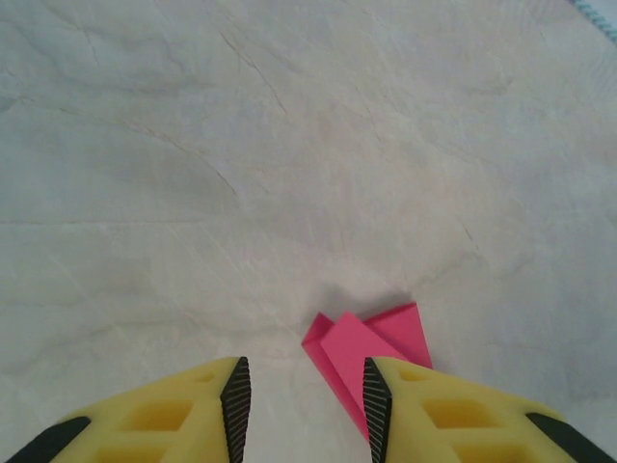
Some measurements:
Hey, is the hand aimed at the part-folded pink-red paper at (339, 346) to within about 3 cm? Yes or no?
no
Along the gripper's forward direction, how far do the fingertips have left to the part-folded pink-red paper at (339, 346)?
0.077 m ahead.
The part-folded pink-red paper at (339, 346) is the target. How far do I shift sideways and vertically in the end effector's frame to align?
Go 0.018 m right and 0.062 m down.
